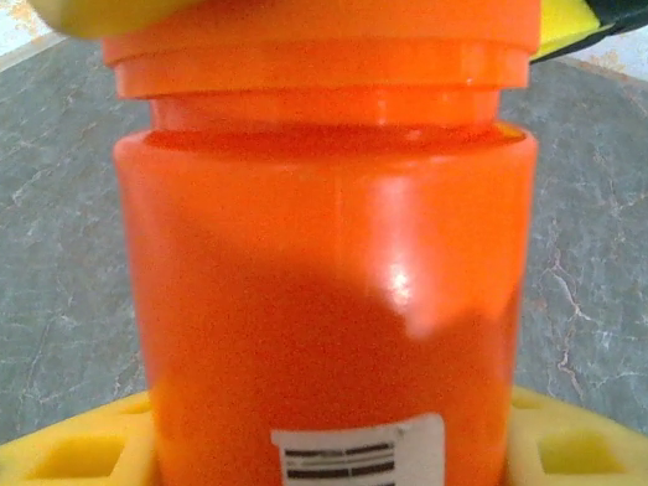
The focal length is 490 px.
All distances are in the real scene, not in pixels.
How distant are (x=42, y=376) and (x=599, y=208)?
429mm

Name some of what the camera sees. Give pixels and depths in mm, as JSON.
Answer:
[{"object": "barcode label", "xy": [358, 469], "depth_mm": 53}]

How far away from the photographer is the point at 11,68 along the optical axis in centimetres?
48.3

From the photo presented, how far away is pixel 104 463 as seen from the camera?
2.71 inches

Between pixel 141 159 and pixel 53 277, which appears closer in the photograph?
pixel 141 159

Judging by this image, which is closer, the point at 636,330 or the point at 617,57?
the point at 636,330

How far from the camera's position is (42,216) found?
367mm

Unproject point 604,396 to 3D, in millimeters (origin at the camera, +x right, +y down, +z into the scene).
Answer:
(175, 96, 303)

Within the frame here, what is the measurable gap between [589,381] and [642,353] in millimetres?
48

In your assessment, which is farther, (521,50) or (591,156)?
(591,156)

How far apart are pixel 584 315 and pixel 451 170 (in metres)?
0.343

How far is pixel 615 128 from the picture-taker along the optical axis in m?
0.477

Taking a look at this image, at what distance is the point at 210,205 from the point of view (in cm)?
4.7

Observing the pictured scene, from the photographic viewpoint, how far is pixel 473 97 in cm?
5.0

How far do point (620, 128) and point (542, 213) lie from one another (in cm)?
16.9

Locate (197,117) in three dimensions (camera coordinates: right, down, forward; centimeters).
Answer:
(-1.3, -1.3, 5.0)

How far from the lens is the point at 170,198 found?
49mm

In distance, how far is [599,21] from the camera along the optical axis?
8.8cm
